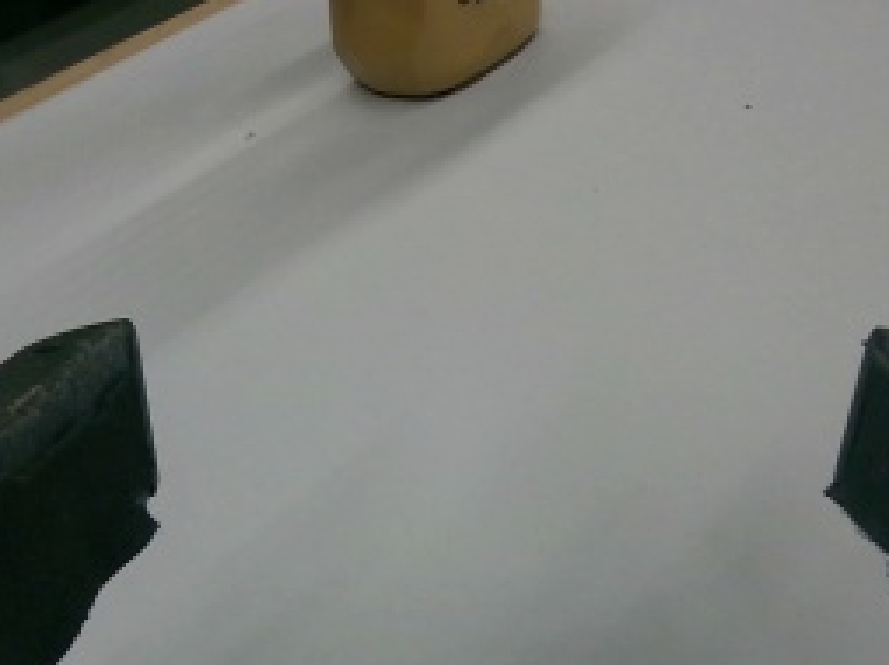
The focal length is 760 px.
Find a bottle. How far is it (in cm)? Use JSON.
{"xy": [432, 26], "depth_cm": 26.5}
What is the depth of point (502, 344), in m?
0.187
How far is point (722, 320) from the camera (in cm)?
17.8
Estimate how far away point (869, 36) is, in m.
0.255
